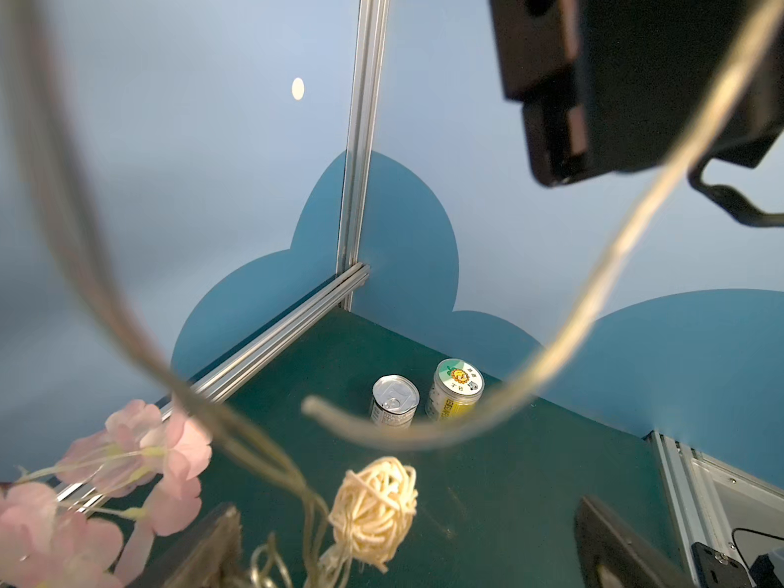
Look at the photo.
- the silver can left-right offset from the gripper axis (cm): 2.1 to the left
- sensor-to-silver can distance (cm): 52.2
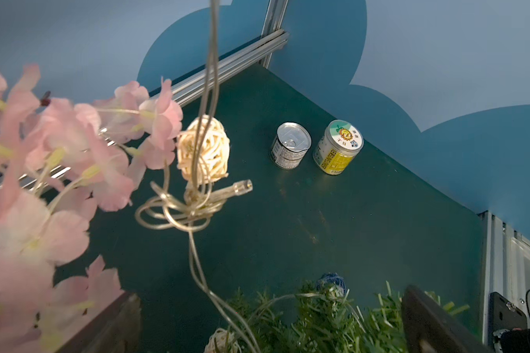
- the silver tin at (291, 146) left-right offset from the gripper axis (cm): 4.3 to the right
- sensor-to-silver tin distance (cm): 53.7
